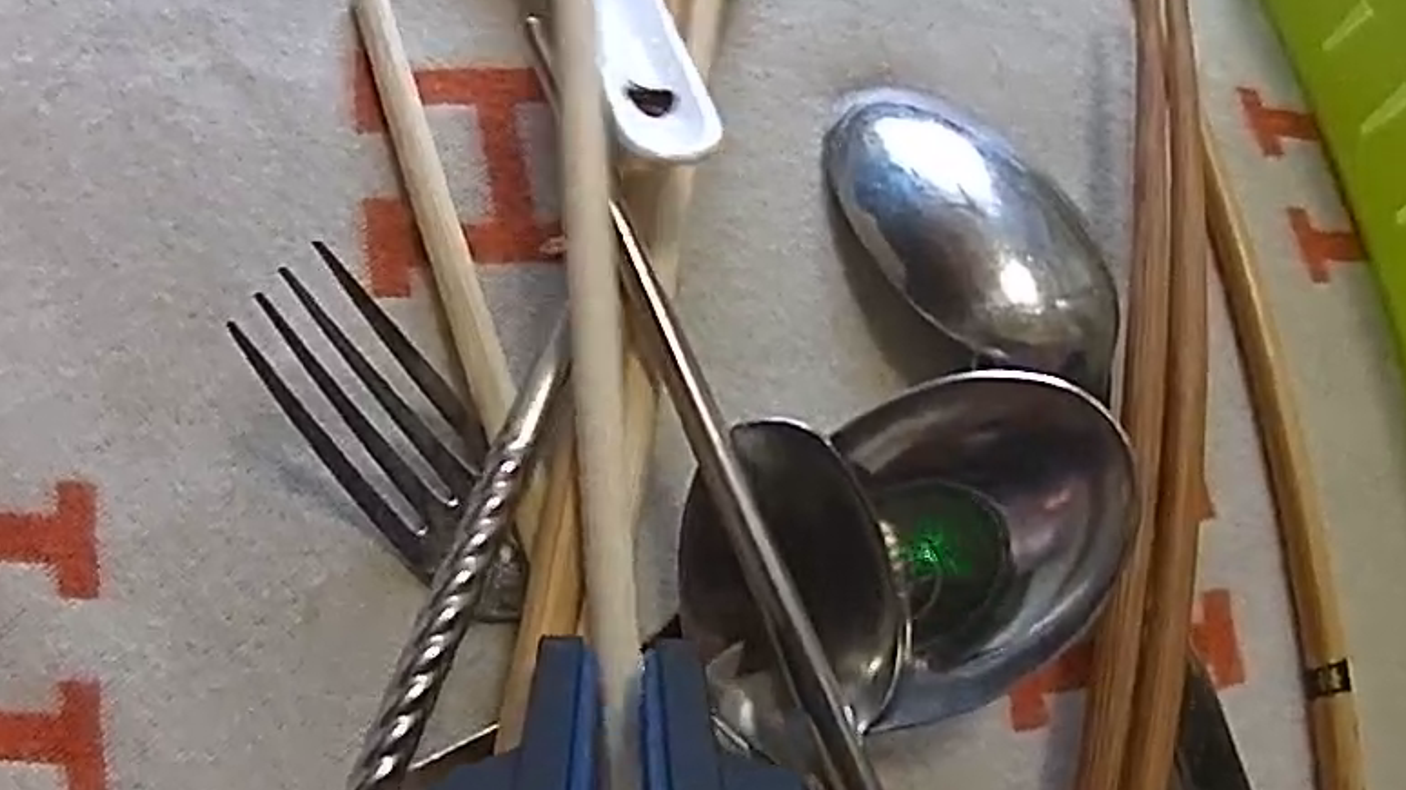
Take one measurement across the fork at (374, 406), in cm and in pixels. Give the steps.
Actual span ≈ 2.1 cm
Edges: (315, 454), (430, 361)
Span in the image = √((430 − 315)² + (454 − 361)²) = 148 px
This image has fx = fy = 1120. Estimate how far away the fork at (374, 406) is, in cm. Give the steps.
Depth = focal length × actual span / span in the image = 1120 × 2.1 / 148 = 15.9 cm
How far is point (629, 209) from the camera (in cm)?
16.8
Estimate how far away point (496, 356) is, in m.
0.155
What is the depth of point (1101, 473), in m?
0.132
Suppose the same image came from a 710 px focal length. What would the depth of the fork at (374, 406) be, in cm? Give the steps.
Depth = focal length × actual span / span in the image = 710 × 2.1 / 148 = 10.1 cm
